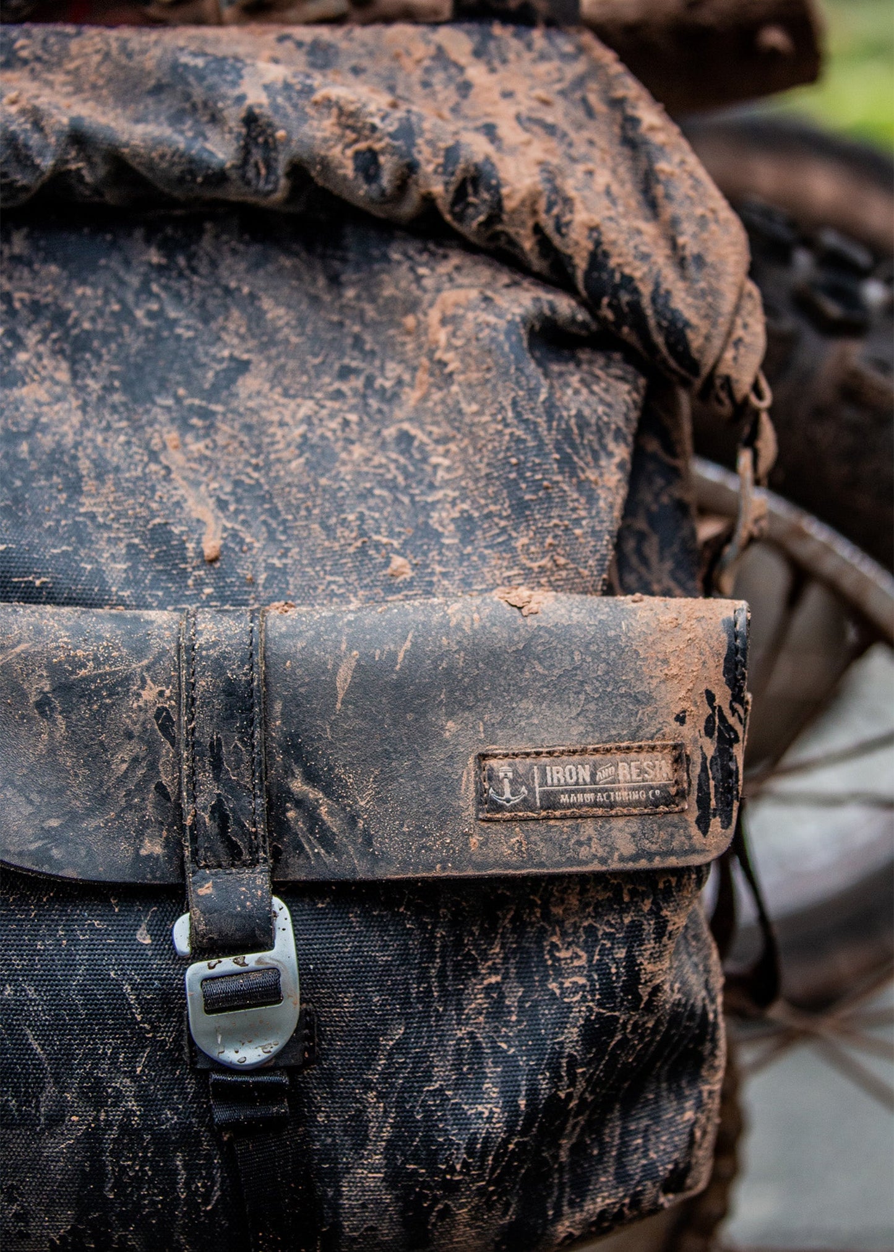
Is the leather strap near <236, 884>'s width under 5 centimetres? yep
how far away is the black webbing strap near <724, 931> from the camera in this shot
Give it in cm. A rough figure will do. about 64 centimetres
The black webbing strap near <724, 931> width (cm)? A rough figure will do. about 2 centimetres
